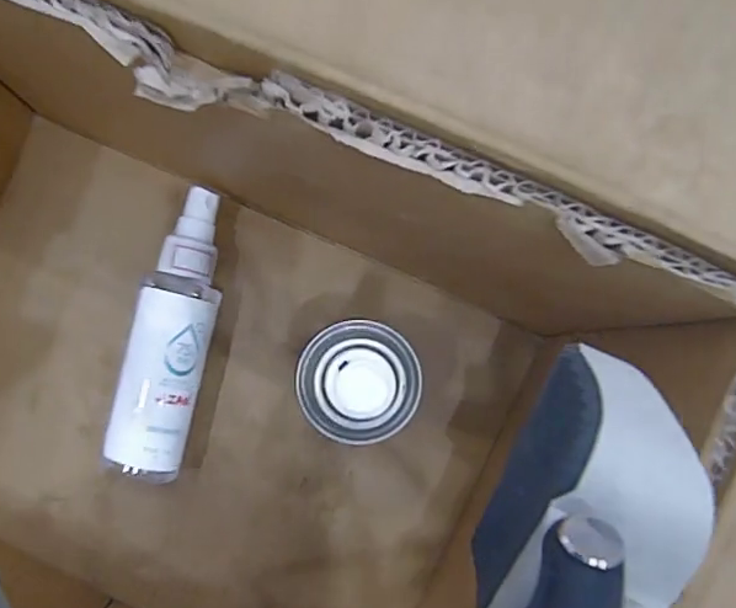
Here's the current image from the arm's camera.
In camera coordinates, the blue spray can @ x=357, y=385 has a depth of 28.8 cm.
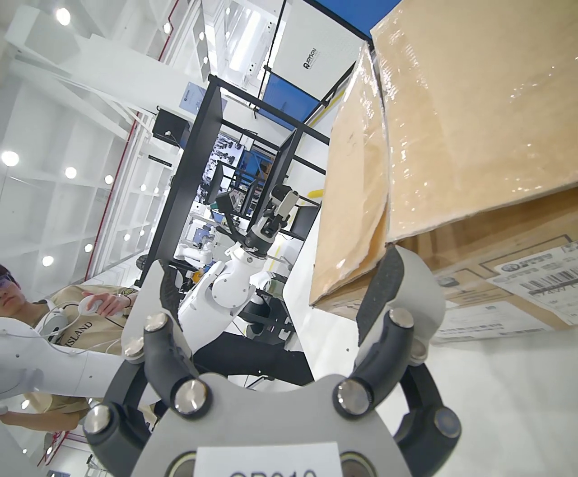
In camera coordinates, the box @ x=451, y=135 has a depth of 11.0 cm.
